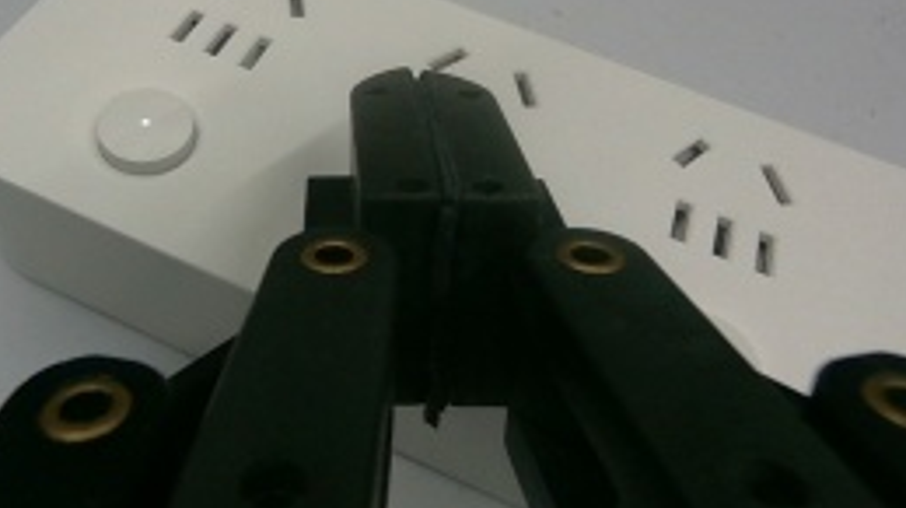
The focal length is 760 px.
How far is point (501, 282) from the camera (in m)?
0.08
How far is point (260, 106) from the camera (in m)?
0.12
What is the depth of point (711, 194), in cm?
12.0
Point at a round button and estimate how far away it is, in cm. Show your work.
Location: (145, 131)
Edge pixels: (96, 131), (194, 131)
Size in the image = 194 - 96 = 98 px
Real size: about 1.4 cm
Depth = focal length * real size / size in the image = 760 * 1.4 / 98 = 10.9 cm
